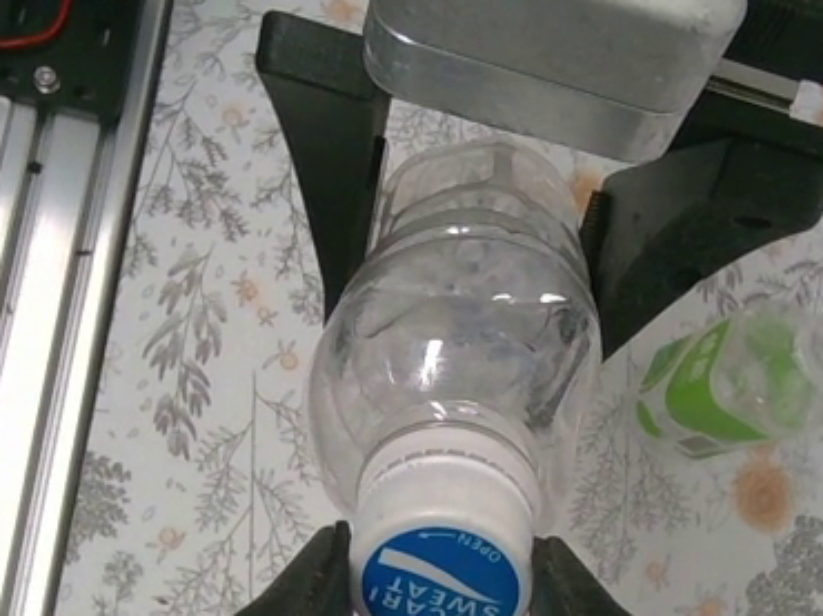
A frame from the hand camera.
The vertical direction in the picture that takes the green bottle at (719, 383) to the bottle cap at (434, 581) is down.
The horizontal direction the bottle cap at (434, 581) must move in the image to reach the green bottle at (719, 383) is right.
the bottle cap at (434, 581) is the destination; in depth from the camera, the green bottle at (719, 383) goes closer
